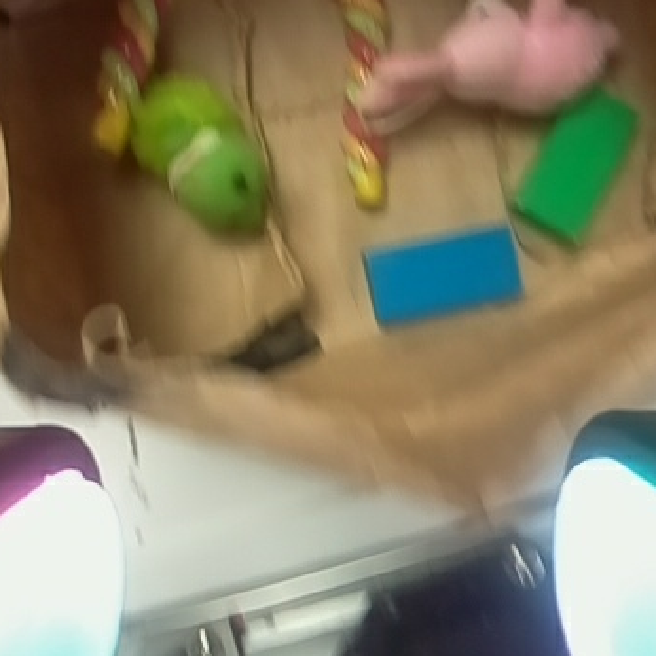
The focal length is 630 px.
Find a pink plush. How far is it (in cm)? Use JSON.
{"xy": [509, 61], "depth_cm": 23.9}
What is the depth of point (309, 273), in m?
0.279
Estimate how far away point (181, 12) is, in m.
0.274
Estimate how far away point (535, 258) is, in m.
0.273
